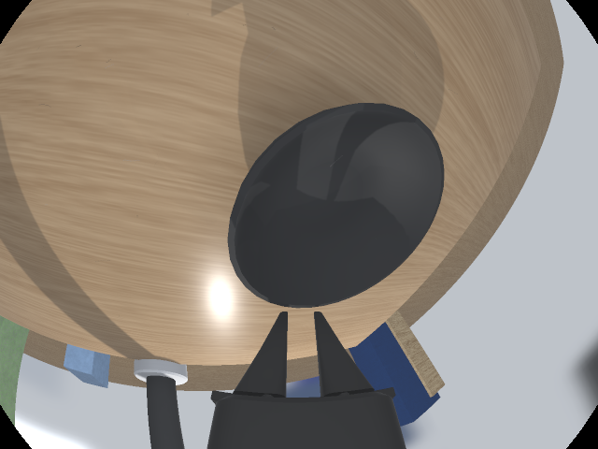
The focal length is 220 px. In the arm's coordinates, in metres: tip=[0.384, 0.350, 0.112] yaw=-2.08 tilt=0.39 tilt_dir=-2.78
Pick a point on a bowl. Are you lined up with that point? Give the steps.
Bowl: pixel (335, 205)
Where the gripper would land: (285, 271)
Error right in the picture ≈ 0.036 m
Error up in the picture ≈ 0.063 m
Picture right, in the arm's axes = (cos(yaw), sin(yaw)) = (cos(-2.08), sin(-2.08)) = (-0.487, -0.873)
Picture up, in the arm's axes = (-sin(yaw), cos(yaw)) = (0.873, -0.487)
Move = error right × picture right + error up × picture up = 0.036 × (-0.487, -0.873) + 0.063 × (0.873, -0.487) = (0.037, -0.062) m
Goal = tip + move = (0.384, 0.350) + (0.037, -0.062) = (0.421, 0.288) m
Distance to move = √(0.037² + (-0.062)²) = 0.072 m
Lined up (within 0.02 m)? 0.072 ≥ 0.02, so no
